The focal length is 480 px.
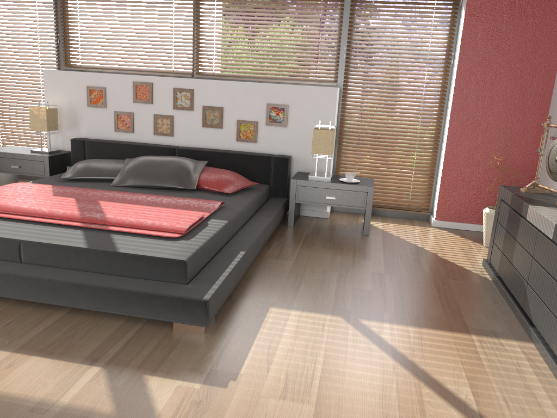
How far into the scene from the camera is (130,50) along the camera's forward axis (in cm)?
483

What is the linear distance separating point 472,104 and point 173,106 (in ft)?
8.94

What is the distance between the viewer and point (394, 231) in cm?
427

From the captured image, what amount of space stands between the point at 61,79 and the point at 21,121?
0.90 m

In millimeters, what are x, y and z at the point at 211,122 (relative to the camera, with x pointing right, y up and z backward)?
(-631, 816, -4565)

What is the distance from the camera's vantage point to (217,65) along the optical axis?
4768mm

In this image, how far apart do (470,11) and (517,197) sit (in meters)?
1.92

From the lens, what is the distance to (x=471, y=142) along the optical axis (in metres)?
4.28

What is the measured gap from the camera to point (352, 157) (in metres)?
4.67

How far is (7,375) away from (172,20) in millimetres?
3790

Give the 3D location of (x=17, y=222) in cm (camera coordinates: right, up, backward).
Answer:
(-154, -8, -284)

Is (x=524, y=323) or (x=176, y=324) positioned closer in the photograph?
(x=176, y=324)

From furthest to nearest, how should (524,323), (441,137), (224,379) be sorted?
(441,137) → (524,323) → (224,379)

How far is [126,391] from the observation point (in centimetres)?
186

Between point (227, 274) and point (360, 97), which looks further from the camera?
point (360, 97)

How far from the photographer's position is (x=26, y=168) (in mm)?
4544

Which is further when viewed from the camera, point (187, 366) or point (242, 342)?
point (242, 342)

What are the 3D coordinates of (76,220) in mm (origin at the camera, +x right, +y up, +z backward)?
(-1190, -69, -2840)

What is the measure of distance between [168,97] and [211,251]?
232 centimetres

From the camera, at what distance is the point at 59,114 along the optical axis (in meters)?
4.83

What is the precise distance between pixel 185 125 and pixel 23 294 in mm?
2546

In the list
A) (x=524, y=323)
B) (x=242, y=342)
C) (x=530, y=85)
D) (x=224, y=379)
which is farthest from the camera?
(x=530, y=85)

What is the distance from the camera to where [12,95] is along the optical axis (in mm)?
5185
